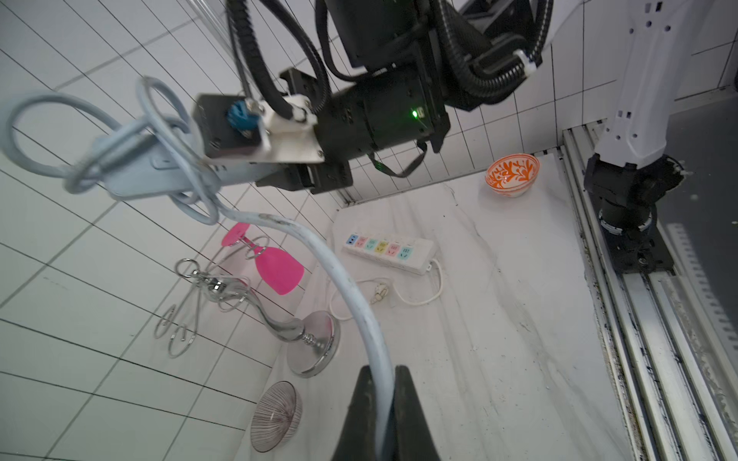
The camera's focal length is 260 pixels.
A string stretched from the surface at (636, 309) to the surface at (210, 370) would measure 79 cm.
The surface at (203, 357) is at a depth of 55 cm.
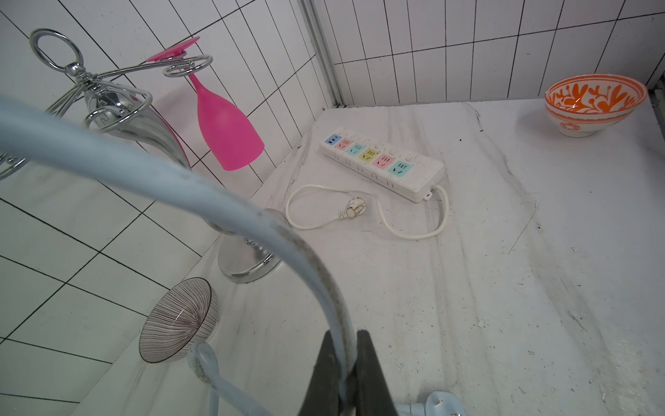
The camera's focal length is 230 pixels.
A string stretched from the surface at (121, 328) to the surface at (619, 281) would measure 71 cm.
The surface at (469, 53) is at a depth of 52 cm.
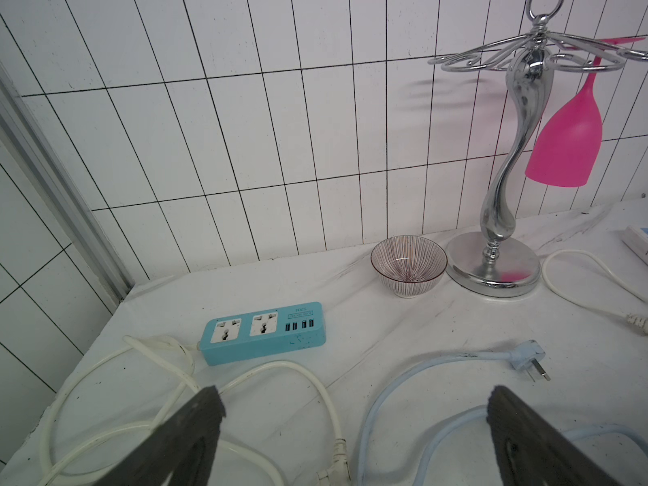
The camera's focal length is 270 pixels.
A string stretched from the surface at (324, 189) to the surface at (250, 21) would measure 24 cm.
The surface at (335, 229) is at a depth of 53 cm.
